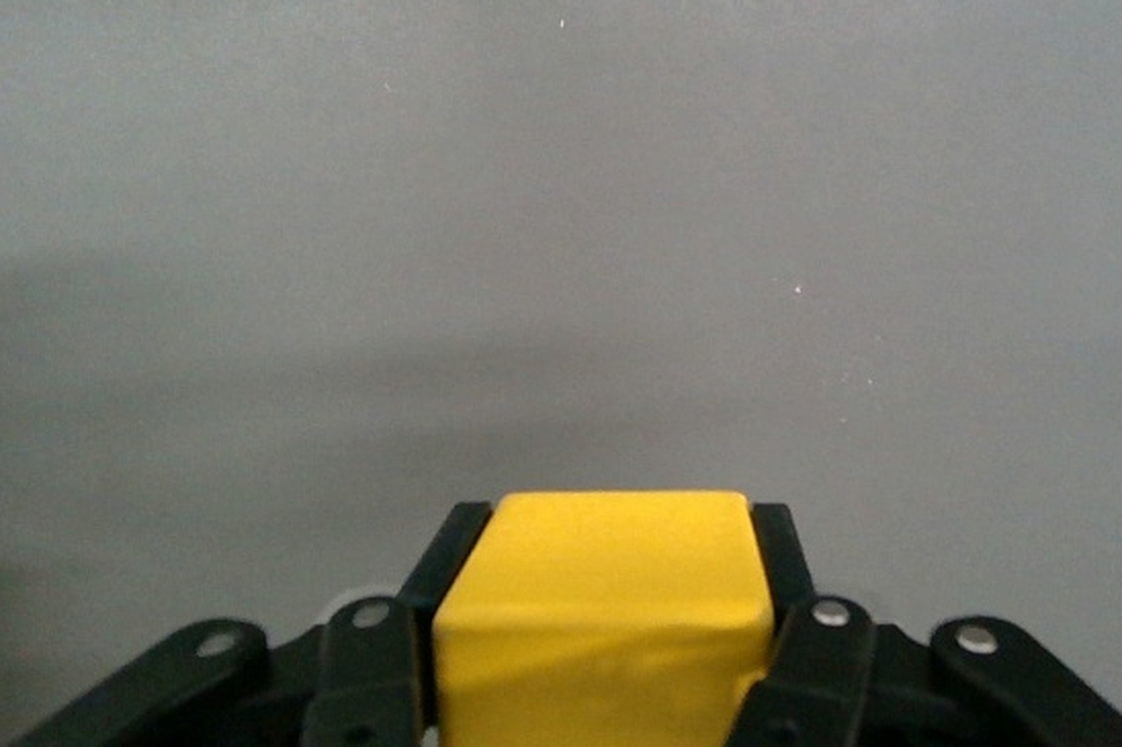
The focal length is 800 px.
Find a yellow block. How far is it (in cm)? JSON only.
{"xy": [602, 629], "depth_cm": 11.2}
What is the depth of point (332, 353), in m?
0.554
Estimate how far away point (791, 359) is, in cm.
55.9
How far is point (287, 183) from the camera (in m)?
0.526
